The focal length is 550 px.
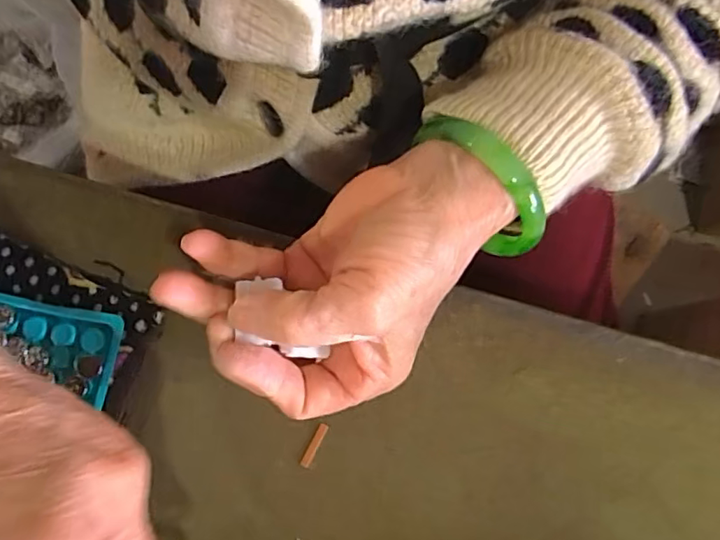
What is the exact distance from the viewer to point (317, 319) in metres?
0.20

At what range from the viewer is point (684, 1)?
0.816 ft

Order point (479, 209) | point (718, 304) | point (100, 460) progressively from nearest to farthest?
point (100, 460), point (479, 209), point (718, 304)

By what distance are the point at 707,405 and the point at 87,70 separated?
438 millimetres

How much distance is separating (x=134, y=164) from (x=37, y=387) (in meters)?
0.21

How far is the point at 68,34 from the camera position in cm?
91.4

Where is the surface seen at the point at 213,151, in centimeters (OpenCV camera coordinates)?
(-9.4, -7.6, 35.5)

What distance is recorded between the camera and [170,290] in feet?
0.69

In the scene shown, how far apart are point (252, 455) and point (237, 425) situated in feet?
0.05

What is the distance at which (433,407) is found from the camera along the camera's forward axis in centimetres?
26.8

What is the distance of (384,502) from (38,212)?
23.4cm

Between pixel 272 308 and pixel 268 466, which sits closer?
pixel 272 308

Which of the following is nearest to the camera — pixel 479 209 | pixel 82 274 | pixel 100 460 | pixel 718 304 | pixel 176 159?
pixel 100 460

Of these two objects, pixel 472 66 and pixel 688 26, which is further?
pixel 472 66

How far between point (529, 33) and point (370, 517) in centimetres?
24.2

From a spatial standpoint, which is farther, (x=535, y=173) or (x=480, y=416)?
(x=480, y=416)

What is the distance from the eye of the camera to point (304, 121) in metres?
0.31

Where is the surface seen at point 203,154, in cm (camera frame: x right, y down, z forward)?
(-10.1, -7.5, 35.8)

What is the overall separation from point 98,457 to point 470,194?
6.62 inches

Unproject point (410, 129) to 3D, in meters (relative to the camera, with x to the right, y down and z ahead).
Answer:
(0.027, -0.076, 0.300)

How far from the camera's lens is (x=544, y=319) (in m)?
0.27

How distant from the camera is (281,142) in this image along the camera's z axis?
1.036ft

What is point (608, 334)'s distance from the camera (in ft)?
0.87
